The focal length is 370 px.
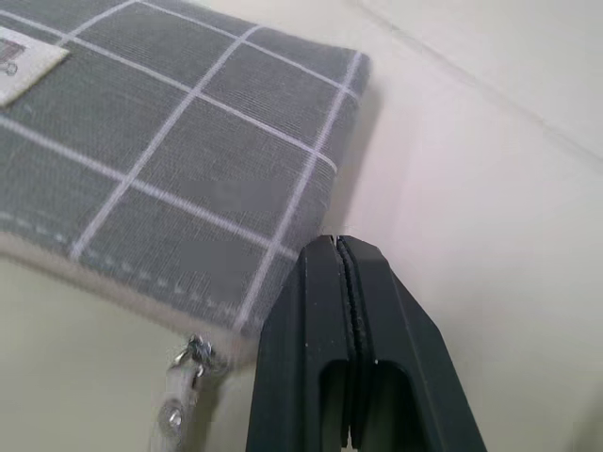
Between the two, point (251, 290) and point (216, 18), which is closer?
point (251, 290)

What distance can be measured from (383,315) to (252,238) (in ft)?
0.12

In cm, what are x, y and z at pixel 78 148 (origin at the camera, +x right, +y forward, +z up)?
(-5.2, 8.8, 1.8)

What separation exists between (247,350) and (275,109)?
69 millimetres

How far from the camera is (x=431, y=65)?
0.18 metres

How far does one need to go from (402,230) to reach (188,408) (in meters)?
0.08

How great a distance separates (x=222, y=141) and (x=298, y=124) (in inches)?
0.93

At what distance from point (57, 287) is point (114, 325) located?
1.6cm

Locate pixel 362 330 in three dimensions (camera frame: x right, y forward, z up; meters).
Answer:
(0.011, 0.063, -0.018)

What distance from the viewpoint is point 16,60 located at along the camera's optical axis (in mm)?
98

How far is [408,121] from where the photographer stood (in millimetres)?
151

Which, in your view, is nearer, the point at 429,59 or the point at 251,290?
the point at 251,290

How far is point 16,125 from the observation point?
88 mm

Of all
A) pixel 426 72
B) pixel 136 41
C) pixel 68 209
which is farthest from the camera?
pixel 426 72

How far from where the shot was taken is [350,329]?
6.4 cm

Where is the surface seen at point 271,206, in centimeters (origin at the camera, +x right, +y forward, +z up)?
(-0.6, 9.3, 0.5)

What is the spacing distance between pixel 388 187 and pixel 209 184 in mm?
66

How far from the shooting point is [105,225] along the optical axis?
0.08 meters

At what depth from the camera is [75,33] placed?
10.7 centimetres

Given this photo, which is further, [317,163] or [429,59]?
[429,59]

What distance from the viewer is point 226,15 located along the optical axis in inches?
5.24

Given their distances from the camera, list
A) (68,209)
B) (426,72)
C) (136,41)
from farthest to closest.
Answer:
1. (426,72)
2. (136,41)
3. (68,209)

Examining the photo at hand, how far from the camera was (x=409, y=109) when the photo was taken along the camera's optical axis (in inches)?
6.09
